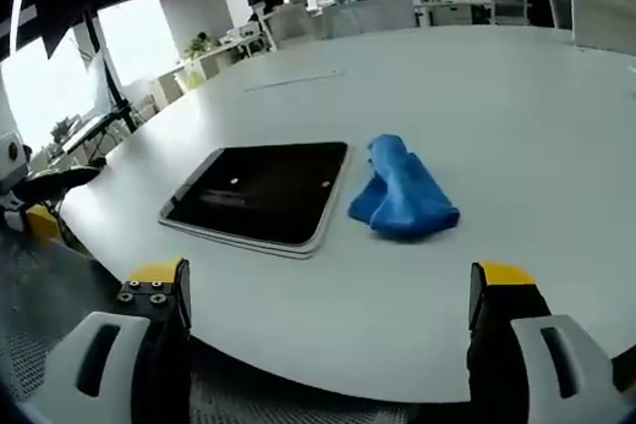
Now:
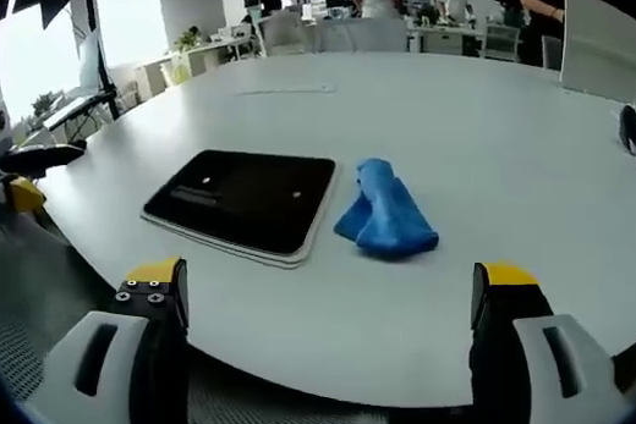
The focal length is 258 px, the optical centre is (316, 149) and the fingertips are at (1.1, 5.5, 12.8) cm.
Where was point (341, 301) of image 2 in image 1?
[357, 289]
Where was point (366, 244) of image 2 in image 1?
[380, 226]
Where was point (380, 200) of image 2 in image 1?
[393, 178]
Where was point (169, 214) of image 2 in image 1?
[186, 216]
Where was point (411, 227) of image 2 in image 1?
[429, 204]
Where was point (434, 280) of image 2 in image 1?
[454, 259]
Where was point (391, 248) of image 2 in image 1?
[408, 228]
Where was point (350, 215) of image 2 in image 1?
[364, 197]
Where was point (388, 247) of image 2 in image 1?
[404, 227]
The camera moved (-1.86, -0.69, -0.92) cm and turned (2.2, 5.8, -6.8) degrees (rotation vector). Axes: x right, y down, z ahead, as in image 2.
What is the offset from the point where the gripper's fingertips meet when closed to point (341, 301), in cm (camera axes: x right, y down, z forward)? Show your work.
Match in image 1: (357, 289)
Lens distortion: noticeable, but triangulation still works here
Corrected for the turn = (357, 289) rotated by (-2.2, -5.8, 6.8) degrees = (314, 303)
Shift in x = 314 − 341 = -27 px
Pixels from centre = 314 − 316 = -2 px
Depth = (focal length × move right − pixels from centre × move ahead) / shift = (258 × (-1.86) − (-2) × (-0.92)) / (-27) = (-479.88 − 1.84) / (-27) = -481.72 / (-27) = 17.8 cm
Right of the camera ≈ 2.0 cm
Down from the camera ≈ 12.0 cm
Offset = (right, down, depth) − fingertips = (2.0, 12.0, 17.8) − (1.1, 5.5, 12.8) = (0.9, 6.5, 5.0) cm
Between the fingers? no
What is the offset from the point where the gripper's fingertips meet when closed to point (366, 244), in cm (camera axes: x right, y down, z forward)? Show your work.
Match in image 1: (380, 226)
Lens distortion: small
Corrected for the turn = (380, 226) rotated by (-2.2, -5.8, 6.8) degrees = (344, 241)
Shift in x = 344 − 366 = -22 px
Pixels from centre = 344 − 316 = 28 px
Depth = (focal length × move right − pixels from centre × move ahead) / shift = (258 × (-1.86) − 28 × (-0.92)) / (-22) = (-479.88 − (-25.76)) / (-22) = -454.12 / (-22) = 20.6 cm
Right of the camera ≈ 4.2 cm
Down from the camera ≈ 8.2 cm
Offset = (right, down, depth) − fingertips = (4.2, 8.2, 20.6) − (1.1, 5.5, 12.8) = (3.1, 2.7, 7.8) cm
Between the fingers? no
